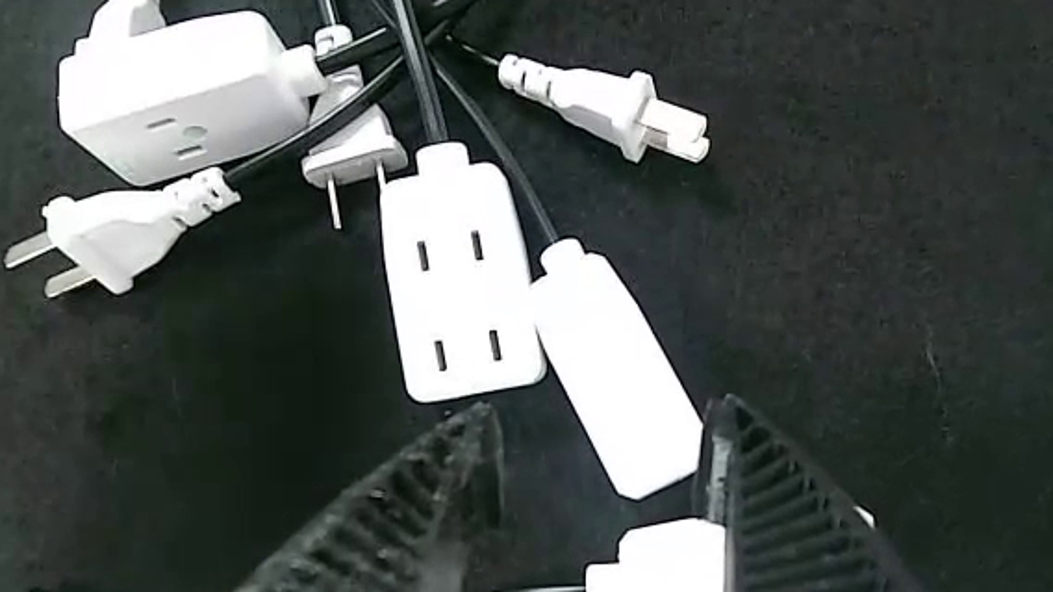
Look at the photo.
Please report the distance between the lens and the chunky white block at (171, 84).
18.6 cm
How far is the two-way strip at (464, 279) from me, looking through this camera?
17.6 cm
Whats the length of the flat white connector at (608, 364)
5.6 cm
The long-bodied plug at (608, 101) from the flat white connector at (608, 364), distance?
6.1 cm
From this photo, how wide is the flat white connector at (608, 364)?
2.1 cm
